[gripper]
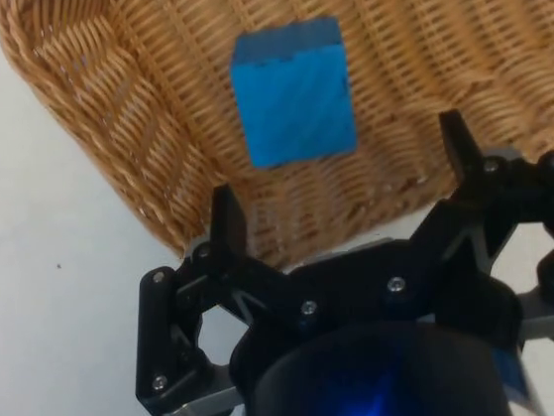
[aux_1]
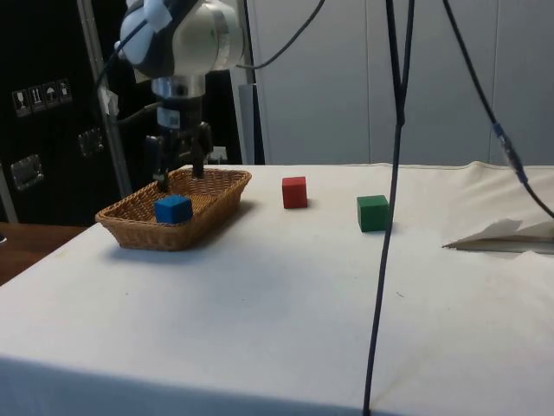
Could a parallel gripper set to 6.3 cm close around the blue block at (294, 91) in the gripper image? Yes.
